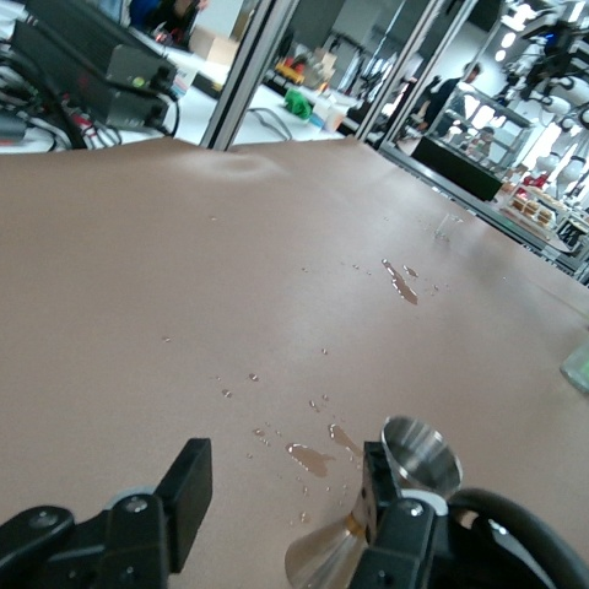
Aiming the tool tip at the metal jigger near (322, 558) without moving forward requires 1.3 centimetres to the right and 11.3 centimetres down.
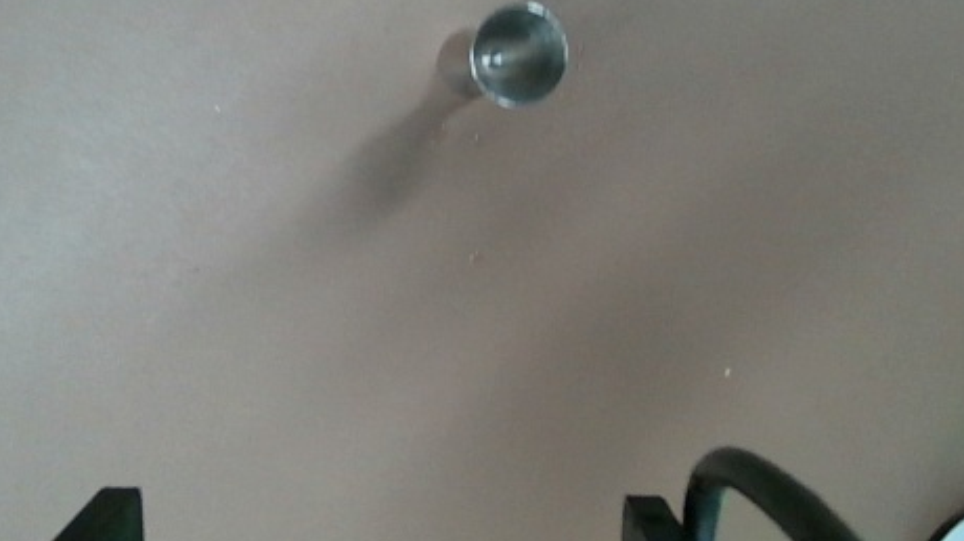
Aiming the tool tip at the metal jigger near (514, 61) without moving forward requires 4.9 centimetres to the right and 12.2 centimetres up.
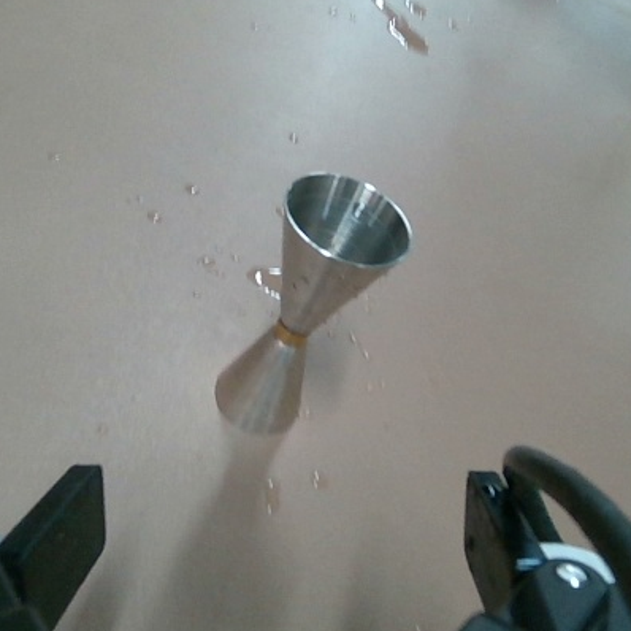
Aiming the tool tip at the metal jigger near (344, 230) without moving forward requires 1.8 centimetres to the right and 7.0 centimetres up.
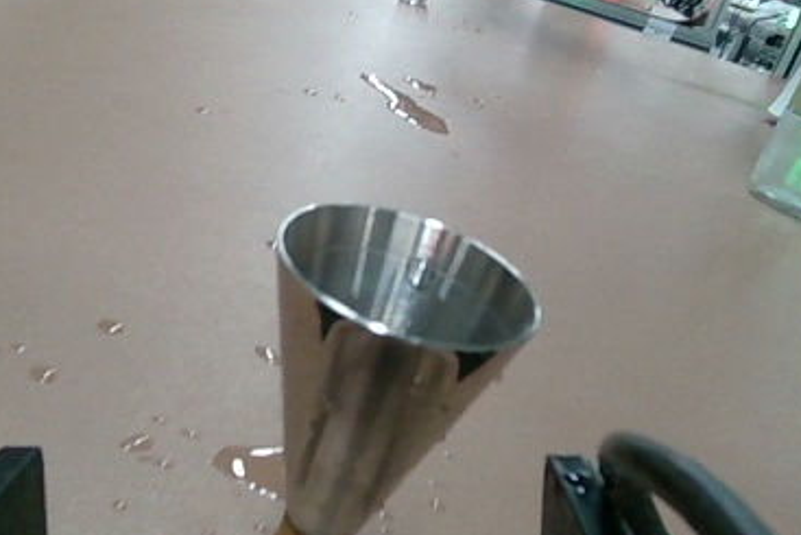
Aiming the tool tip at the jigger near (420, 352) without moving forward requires 2.1 centimetres to the right and 3.9 centimetres up.
